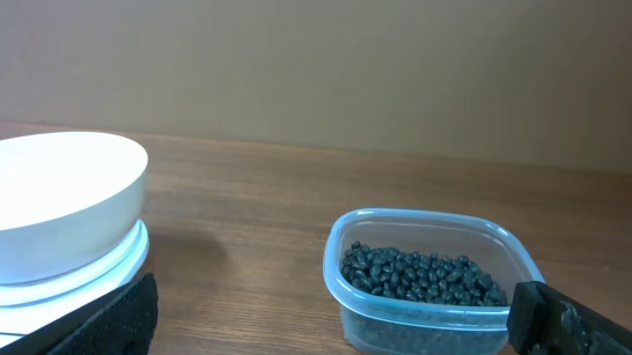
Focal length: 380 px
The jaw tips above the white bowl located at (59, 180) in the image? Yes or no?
No.

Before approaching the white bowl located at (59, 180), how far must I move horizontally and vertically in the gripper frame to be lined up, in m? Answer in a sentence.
Shift 0.277 metres to the left and 0.098 metres down.

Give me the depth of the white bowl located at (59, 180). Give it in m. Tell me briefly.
Estimated at 0.365 metres.

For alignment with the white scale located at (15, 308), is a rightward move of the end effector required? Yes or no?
no

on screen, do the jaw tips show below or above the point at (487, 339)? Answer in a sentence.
In the picture, the jaw tips are above the point at (487, 339).

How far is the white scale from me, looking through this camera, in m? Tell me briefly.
About 0.273 metres.

